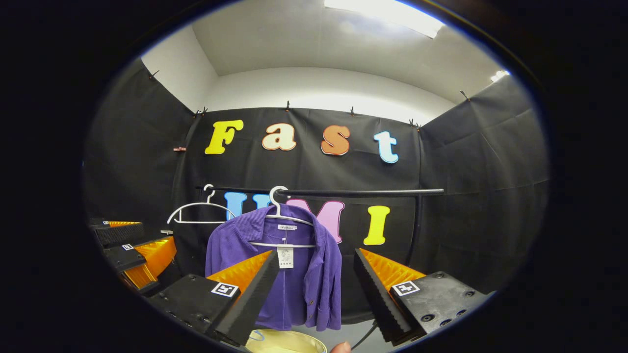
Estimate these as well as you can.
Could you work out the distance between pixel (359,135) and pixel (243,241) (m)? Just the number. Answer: 1.049
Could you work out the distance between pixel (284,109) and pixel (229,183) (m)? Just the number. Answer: 0.766
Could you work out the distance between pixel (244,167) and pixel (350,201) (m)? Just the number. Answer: 0.724
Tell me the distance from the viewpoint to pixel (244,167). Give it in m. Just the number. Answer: 0.942
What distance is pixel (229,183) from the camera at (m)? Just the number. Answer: 0.906
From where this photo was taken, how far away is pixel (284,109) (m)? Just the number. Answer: 1.109
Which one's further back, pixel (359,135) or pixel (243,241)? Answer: pixel (359,135)
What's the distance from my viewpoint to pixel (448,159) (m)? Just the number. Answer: 0.804
